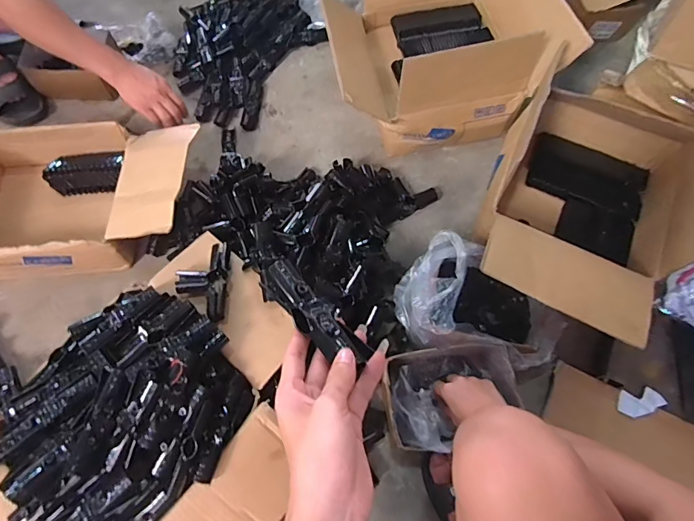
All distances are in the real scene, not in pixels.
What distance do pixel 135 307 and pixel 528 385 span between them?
700 millimetres

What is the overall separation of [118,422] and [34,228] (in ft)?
1.74

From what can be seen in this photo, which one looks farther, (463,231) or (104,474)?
(463,231)

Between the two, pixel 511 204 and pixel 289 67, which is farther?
pixel 289 67

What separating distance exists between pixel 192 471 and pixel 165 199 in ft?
1.43

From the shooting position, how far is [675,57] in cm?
75.2

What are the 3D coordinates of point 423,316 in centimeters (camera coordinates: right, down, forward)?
(12.6, 9.3, 75.8)

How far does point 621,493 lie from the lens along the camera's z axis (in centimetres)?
46.5

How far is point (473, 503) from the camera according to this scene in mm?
416

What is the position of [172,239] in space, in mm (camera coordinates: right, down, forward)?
(-357, -43, 873)

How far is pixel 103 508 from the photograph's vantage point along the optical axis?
55.2cm

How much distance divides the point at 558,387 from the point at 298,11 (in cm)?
102.7

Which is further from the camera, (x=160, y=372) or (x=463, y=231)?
(x=463, y=231)

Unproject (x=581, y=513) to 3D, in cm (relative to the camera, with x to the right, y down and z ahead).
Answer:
(18.8, 20.3, 38.6)

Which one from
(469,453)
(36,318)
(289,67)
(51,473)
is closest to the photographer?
(469,453)

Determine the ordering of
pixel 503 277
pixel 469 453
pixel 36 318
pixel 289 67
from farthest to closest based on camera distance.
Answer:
1. pixel 289 67
2. pixel 36 318
3. pixel 503 277
4. pixel 469 453

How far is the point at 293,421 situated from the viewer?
0.34 m

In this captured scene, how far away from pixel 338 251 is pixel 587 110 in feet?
1.94

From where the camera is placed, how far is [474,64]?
0.82 metres

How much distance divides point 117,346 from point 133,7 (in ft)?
3.17

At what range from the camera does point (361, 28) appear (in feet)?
3.11

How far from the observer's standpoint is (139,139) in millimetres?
827

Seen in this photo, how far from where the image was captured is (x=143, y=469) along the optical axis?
586mm
